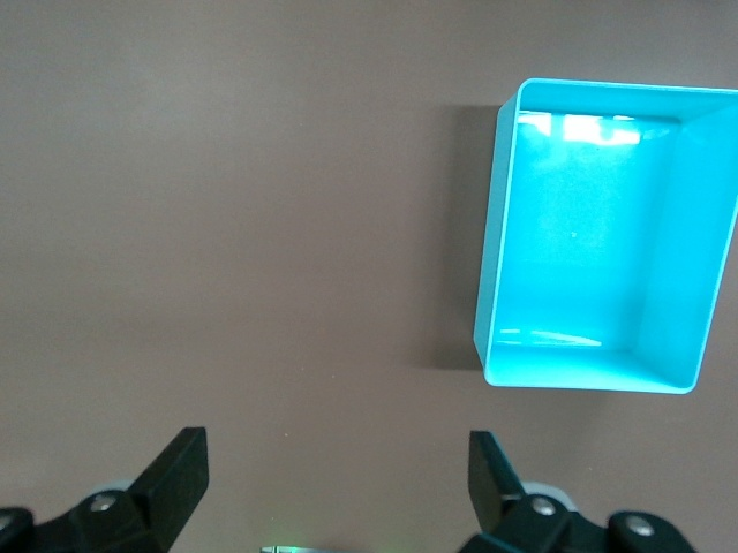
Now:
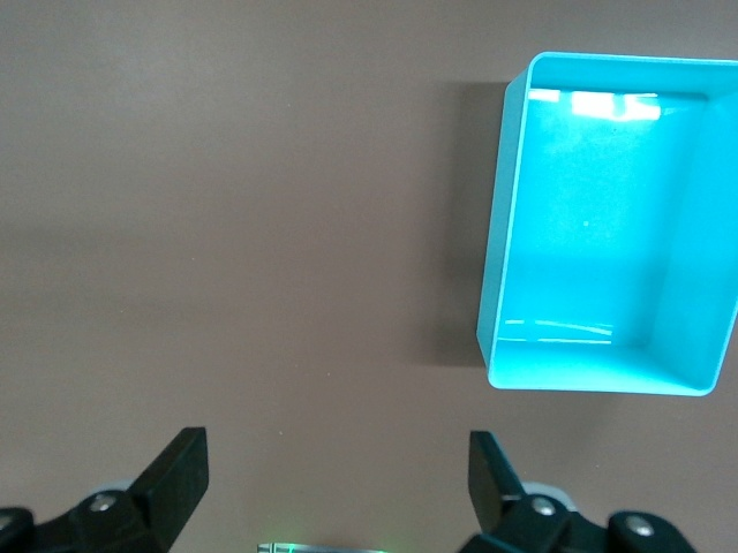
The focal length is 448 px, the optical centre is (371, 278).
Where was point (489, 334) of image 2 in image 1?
[485, 338]
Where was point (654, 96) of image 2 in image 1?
[632, 119]
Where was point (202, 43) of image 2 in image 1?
[223, 68]
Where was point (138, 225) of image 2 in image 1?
[158, 233]
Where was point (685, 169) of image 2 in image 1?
[663, 186]
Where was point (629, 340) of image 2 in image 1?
[616, 344]
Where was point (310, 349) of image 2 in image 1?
[316, 352]
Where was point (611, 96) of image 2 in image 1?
[596, 119]
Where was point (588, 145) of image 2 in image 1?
[574, 163]
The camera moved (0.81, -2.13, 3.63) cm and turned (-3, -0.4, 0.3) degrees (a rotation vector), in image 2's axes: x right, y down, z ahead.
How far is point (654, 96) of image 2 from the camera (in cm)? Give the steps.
Match in image 1: (632, 119)
Lens distortion: small
With the camera's turn undone = (632, 119) rotated by (3, 0.4, -0.3) degrees = (641, 90)
Disparity in x = 641 - 654 = -13 px
Pixels from centre = 641 - 371 = 270 px
Depth = (focal length * move right - pixels from centre * move ahead) / disparity = (448 * 0.81 - 270 * 3.63) / (-13) = (362.88 - 980.1) / (-13) = -617.22 / (-13) = 47.5 cm
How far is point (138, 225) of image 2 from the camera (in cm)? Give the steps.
Match in image 1: (158, 233)
Lens distortion: small
With the camera's turn undone = (158, 233) rotated by (3, 0.4, -0.3) degrees = (160, 210)
Disparity in x = 160 - 138 = 22 px
Pixels from centre = 160 - 371 = -211 px
Depth = (focal length * move right - pixels from centre * move ahead) / disparity = (448 * 0.81 - (-211) * 3.63) / 22 = (362.88 - (-765.93)) / 22 = 1128.81 / 22 = 51.3 cm
